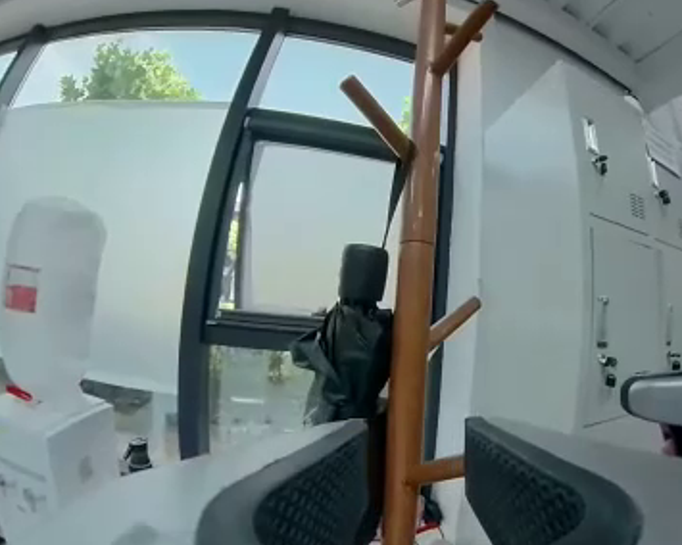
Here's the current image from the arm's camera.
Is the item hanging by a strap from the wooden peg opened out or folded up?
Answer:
It is folded up.
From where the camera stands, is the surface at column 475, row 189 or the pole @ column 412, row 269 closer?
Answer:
pole @ column 412, row 269
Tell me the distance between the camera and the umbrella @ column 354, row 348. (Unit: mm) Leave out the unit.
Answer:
221
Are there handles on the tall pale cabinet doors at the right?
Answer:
Yes, there are.
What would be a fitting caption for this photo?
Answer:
A black umbrella hangs from a wooden coat stand beside a large window and white lockers.
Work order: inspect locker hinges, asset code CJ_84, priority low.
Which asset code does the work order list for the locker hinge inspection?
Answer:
The work order lists asset code CJ_84.
